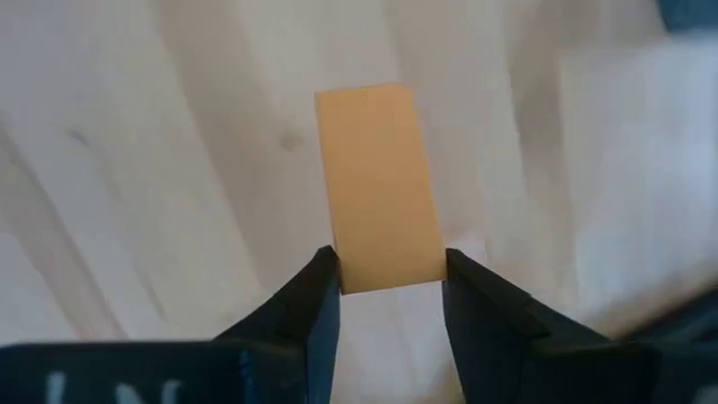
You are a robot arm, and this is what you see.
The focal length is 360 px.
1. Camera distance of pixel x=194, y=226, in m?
0.241
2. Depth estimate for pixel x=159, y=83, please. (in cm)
21.7
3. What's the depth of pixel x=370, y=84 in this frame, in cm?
25.2
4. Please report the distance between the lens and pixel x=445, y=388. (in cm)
33.8
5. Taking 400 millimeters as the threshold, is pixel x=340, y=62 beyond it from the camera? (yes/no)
no
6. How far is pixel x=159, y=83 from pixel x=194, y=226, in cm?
9.2
